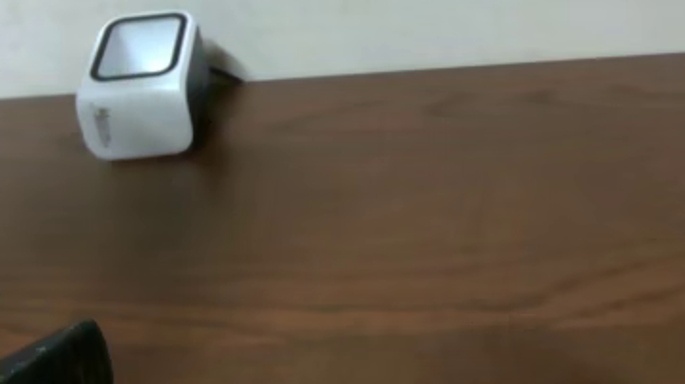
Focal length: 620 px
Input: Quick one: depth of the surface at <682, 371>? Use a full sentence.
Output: The distance from the camera to the surface at <682, 371> is 11.1 in.
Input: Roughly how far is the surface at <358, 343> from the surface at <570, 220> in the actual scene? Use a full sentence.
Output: As the crow flies, the surface at <358, 343> to the surface at <570, 220> is 6.4 in.
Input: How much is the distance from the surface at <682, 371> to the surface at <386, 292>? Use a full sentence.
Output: Measured in 3D, the distance from the surface at <682, 371> to the surface at <386, 292> is 6.2 in.
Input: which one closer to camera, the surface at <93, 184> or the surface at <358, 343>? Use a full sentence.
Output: Between the surface at <93, 184> and the surface at <358, 343>, the lens is nearest to the surface at <358, 343>.
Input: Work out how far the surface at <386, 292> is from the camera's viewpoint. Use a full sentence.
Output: The surface at <386, 292> is at a depth of 14.0 in.
